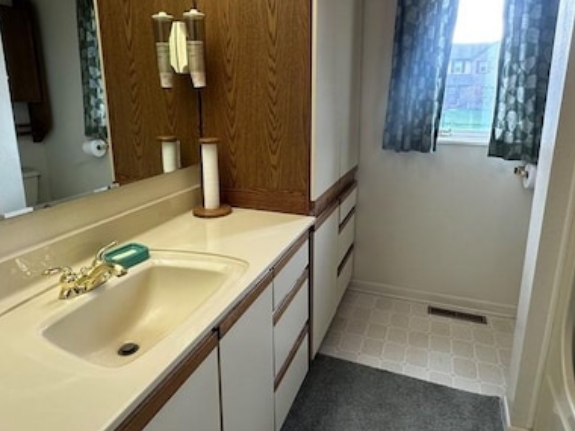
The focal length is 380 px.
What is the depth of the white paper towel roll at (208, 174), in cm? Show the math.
Edges: (208, 138), (211, 209)
True size ≈ 31.6 cm
Apparent size = √((211 − 208)² + (209 − 138)²) = 71 px
Depth = focal length × true size / apparent size = 380 × 31.6 / 71 = 169.1 cm
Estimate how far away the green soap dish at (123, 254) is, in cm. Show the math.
Edges: (106, 262), (149, 249)
True size ≈ 13.8 cm
Apparent size = √((149 − 106)² + (262 − 249)²) = 45 px
Depth = focal length × true size / apparent size = 380 × 13.8 / 45 = 116.5 cm
